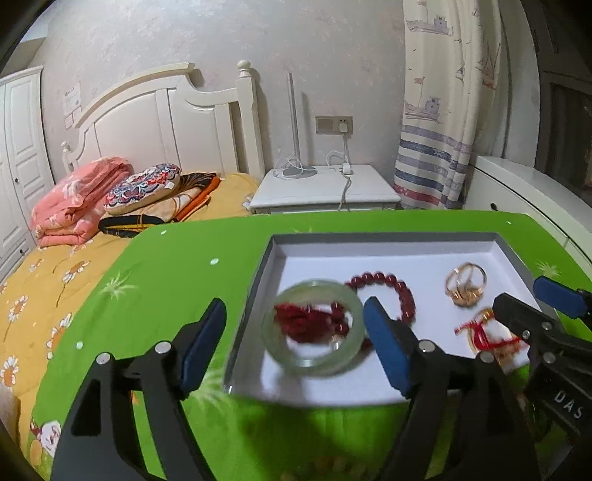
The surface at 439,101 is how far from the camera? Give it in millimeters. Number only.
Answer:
564
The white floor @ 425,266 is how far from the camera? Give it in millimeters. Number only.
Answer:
220
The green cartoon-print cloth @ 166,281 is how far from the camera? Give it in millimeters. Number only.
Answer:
238
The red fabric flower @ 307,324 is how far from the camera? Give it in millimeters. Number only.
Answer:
146
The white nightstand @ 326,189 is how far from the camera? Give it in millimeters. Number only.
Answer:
803
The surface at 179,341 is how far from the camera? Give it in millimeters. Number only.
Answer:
76
